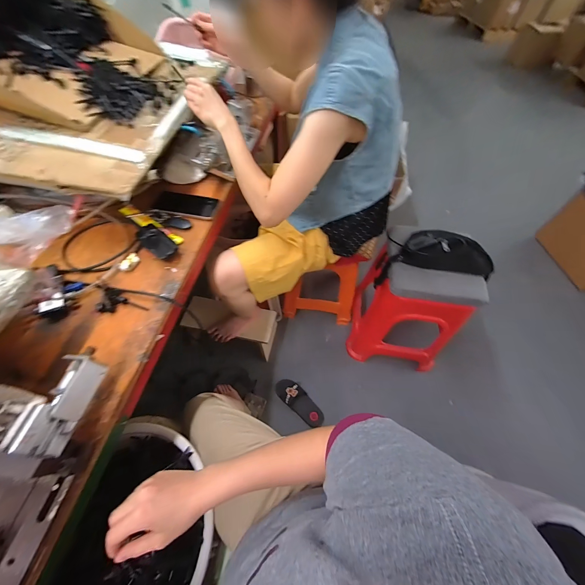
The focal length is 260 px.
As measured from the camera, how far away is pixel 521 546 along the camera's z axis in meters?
0.151

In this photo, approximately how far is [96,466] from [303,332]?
36.74 inches

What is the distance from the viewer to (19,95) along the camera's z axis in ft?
1.958

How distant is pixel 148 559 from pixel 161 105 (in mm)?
943

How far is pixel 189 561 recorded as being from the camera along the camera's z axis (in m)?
0.439

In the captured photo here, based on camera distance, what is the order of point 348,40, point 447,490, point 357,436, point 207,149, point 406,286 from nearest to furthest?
1. point 447,490
2. point 357,436
3. point 348,40
4. point 207,149
5. point 406,286

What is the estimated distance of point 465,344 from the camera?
4.156 feet

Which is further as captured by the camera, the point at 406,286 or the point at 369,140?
the point at 406,286

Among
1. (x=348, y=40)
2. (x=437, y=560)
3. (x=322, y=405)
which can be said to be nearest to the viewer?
(x=437, y=560)

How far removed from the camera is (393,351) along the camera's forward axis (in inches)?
41.24

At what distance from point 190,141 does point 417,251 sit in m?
0.745

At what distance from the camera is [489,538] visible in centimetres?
15.1

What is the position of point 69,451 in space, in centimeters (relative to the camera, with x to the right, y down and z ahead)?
(-30.8, 22.0, 35.8)

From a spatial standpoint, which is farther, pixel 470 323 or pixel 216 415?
pixel 470 323

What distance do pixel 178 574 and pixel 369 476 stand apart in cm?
45.4

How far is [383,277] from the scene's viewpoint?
0.926 metres

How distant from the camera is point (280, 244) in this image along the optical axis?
2.342ft

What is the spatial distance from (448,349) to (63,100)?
1.690 meters

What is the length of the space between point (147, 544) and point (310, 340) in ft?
3.192

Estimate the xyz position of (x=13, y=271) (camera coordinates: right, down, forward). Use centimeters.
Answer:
(-40.4, -3.0, 37.6)

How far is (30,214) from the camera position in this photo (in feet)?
1.857

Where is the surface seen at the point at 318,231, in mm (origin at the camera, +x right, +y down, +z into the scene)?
(78, -178, 757)

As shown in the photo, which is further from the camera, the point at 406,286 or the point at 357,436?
the point at 406,286
